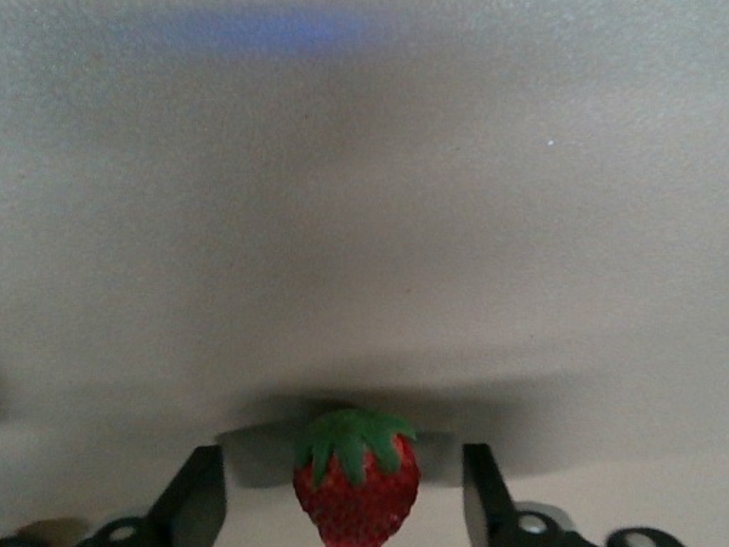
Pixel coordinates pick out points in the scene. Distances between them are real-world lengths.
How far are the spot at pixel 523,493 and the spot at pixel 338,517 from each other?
Close to 6.0 cm.

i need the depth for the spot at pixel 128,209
Its depth is about 12.4 cm.

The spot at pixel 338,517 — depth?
The spot at pixel 338,517 sits about 13.4 cm away.

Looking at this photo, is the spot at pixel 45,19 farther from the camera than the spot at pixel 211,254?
No

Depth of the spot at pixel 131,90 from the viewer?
11.3 cm from the camera.

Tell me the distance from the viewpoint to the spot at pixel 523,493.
That's 16.2 cm.

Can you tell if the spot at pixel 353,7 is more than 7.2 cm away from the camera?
Yes

